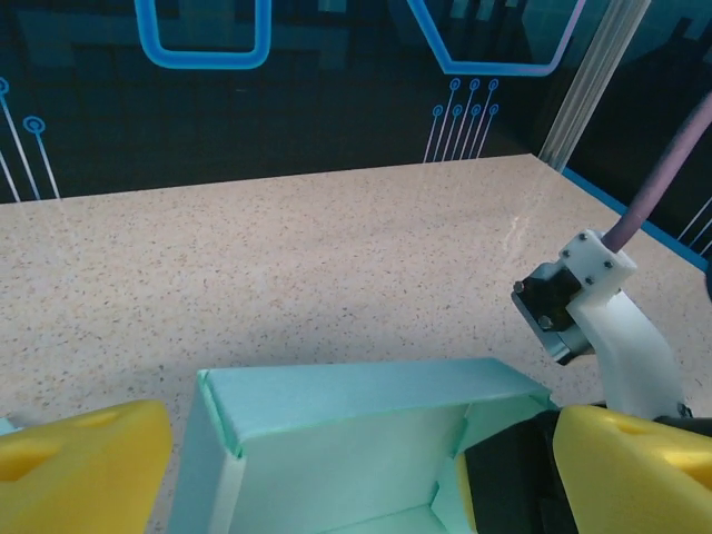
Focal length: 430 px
Between the point at x=65, y=385 and the thin teal paper box near x=356, y=402, which is nearer the lens?
the thin teal paper box near x=356, y=402

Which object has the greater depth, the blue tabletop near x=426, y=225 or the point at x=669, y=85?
can't see any blue tabletop

In this image, is the point at x=174, y=324 over 57 centimeters away from the camera? Yes or no?
no

Find the matte speckled beige tabletop. Give the pixel, then the depth in cm.
x=277, y=256, 47 centimeters

